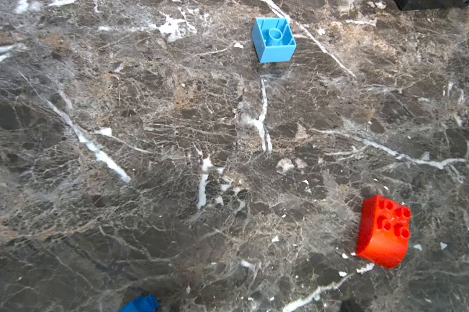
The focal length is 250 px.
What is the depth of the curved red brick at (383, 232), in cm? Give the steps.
Actual span: about 5.1 cm
Edge pixels: (379, 265), (389, 199)
Apparent span = sqrt((389 - 379)^2 + (265 - 199)^2) = 67 px
Distance from the camera = focal length * actual span / apparent span = 250 * 5.1 / 67 = 19.0 cm
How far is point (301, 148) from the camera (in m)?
0.224
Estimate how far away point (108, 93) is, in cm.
19.8
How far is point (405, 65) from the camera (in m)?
0.292
